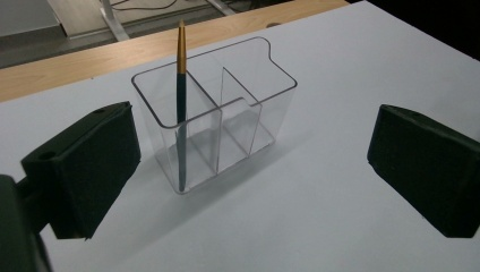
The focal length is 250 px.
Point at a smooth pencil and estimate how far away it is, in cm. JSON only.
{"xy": [182, 47], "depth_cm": 18.8}
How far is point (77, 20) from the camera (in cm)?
149.9
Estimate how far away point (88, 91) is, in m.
0.306
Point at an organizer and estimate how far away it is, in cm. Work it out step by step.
Location: (240, 87)
Endpoints: (204, 52), (239, 161)
Apparent size = sqrt((239 - 204)**2 + (161 - 52)**2) = 114 px
Actual size ~ 11.1 cm
Depth = focal length * actual size / apparent size = 250 * 11.1 / 114 = 24.3 cm
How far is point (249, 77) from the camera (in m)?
0.261
